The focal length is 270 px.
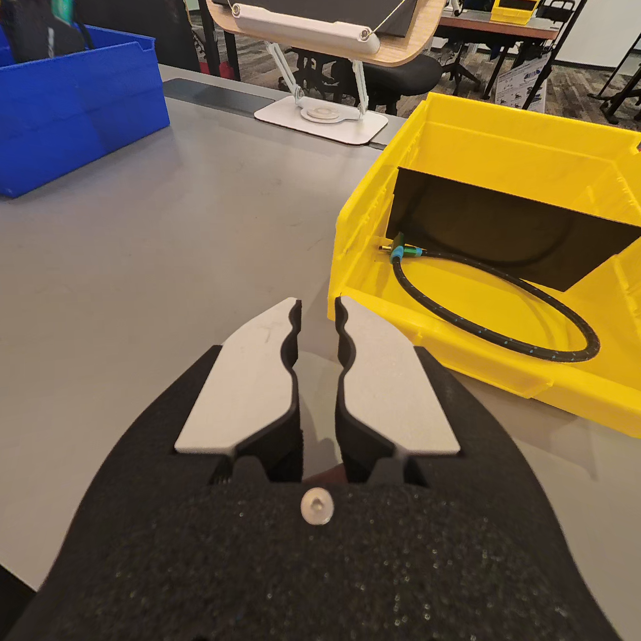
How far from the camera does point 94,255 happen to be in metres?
0.26

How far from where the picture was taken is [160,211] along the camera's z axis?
309 millimetres

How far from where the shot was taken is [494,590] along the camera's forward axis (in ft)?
0.13

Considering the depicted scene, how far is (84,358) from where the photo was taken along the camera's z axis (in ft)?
0.65

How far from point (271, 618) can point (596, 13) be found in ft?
23.58

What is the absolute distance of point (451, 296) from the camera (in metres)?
0.25

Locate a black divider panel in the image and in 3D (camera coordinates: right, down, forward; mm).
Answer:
[503, 235], at (170, -79, 250)

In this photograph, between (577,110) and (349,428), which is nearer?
(349,428)

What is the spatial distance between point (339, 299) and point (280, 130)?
19.28 inches

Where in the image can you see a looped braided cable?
[520,343]

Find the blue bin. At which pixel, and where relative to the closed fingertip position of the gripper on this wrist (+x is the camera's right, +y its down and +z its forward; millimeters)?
(80, 115), offset (-295, -243, 187)

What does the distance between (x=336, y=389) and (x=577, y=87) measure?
5811mm

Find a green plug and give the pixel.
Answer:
(407,251)

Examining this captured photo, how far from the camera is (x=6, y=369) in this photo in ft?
0.62

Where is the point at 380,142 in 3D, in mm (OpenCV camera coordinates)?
(105, -312, 470)

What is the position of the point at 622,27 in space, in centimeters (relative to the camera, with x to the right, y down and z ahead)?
(436.6, -424.5, 389.3)

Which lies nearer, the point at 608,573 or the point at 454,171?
the point at 608,573

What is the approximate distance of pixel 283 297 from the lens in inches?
9.62

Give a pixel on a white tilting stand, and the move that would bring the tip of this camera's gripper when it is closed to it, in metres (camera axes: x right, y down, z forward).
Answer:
(323, 117), offset (0.005, -0.365, 0.354)

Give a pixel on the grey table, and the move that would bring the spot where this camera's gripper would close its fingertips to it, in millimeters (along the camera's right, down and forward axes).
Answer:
(173,259), offset (-143, -50, 121)

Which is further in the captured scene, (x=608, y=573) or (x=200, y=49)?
(x=200, y=49)

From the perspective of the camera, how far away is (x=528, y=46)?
1.62 metres

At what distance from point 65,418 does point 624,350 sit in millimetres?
374
